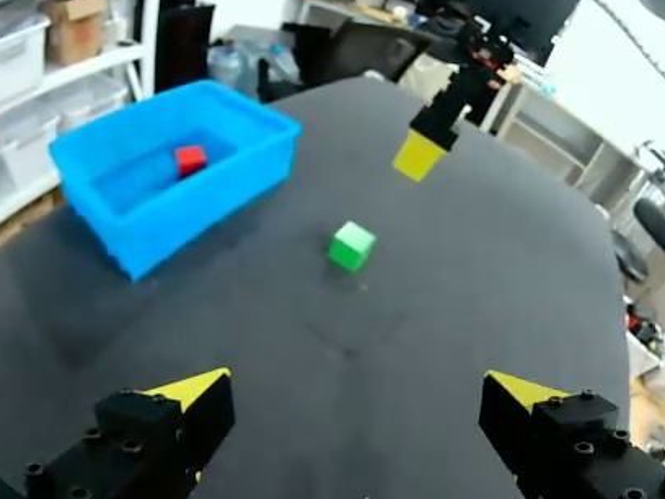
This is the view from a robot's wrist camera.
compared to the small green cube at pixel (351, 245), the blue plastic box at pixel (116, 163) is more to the left in this shot.
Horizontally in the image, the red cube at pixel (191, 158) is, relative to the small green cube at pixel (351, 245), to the left.
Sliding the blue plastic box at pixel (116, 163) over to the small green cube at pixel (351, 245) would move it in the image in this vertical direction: down.
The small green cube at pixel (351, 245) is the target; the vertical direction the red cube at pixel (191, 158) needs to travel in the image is down.
